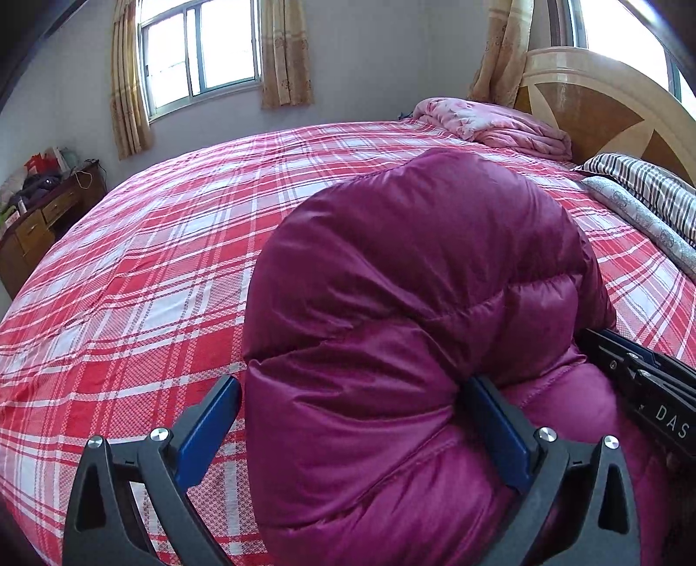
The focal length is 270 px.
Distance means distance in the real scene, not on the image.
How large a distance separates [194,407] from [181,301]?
0.520 feet

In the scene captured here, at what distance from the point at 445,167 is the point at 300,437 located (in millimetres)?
112

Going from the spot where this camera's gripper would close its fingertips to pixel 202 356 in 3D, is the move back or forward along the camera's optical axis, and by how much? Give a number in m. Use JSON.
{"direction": "forward", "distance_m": 0.033}

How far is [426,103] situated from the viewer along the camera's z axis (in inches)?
34.46

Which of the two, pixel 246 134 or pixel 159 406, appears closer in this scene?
pixel 159 406

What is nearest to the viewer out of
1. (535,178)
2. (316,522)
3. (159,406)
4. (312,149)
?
(316,522)

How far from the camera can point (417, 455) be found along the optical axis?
3.16 inches

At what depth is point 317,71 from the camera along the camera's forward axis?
4.562ft

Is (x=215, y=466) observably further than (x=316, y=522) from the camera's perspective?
Yes

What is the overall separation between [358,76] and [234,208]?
74.43 inches

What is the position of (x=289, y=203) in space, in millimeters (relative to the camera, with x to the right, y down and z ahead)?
(-78, -125, 326)

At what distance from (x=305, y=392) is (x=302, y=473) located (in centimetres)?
2.7

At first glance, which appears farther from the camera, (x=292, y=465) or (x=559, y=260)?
(x=559, y=260)

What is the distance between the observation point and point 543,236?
0.094 metres

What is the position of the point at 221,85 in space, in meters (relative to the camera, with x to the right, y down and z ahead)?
(-0.961, -1.590, 1.341)

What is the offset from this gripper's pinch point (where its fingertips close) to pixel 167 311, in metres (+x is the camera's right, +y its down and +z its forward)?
(-0.161, -0.025, 0.067)

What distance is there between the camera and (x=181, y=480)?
53 millimetres

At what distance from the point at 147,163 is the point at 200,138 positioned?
1.659 ft

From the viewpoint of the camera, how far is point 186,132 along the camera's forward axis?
145.9 cm

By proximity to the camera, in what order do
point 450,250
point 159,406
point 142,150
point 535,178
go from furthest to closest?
point 142,150
point 535,178
point 159,406
point 450,250

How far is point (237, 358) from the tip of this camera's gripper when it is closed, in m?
0.081

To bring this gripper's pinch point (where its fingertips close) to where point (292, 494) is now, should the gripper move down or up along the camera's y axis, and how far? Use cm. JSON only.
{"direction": "down", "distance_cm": 2.8}

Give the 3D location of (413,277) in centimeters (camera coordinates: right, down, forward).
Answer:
(2.2, -0.8, 9.0)

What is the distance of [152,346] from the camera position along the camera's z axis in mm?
168

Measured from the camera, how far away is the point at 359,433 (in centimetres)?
7.8

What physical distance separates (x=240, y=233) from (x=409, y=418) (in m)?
0.270

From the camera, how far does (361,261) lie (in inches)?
3.54
